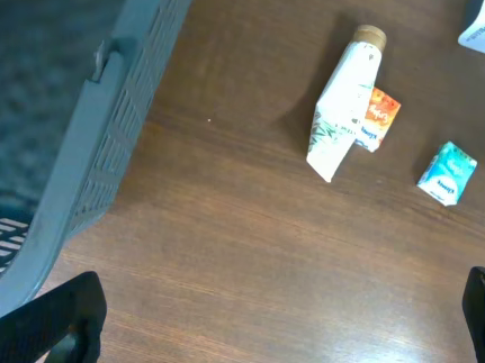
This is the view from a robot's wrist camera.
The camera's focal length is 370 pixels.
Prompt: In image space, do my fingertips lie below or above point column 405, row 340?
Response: above

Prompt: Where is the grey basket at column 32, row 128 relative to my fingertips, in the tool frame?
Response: left: 293 mm / down: 76 mm / forward: 317 mm

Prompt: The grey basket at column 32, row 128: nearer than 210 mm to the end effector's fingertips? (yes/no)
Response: no

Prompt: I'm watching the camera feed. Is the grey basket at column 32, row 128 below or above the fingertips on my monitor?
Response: above

